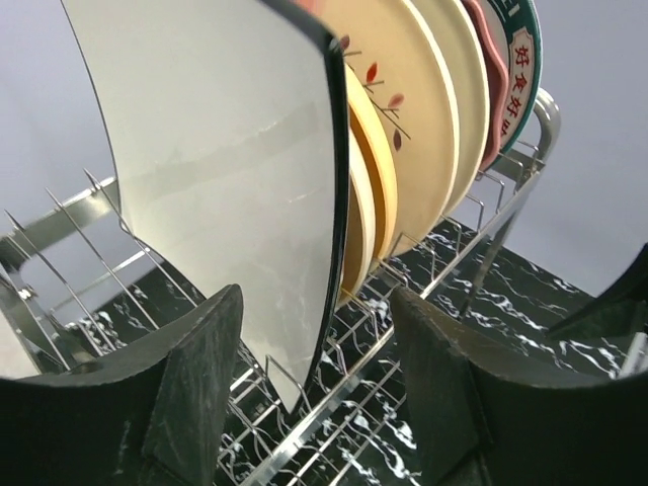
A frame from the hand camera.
I need to know: is point (308, 453) nearer the camera than point (590, 412) is? Reply YES or NO.

NO.

What's the camera depth reading for point (590, 373), in meters?

0.591 m.

How far is point (590, 412) located from point (590, 373), in meters?

0.681 m.

Any idea how far point (585, 370) is from point (308, 453), in meters?

0.433 m.

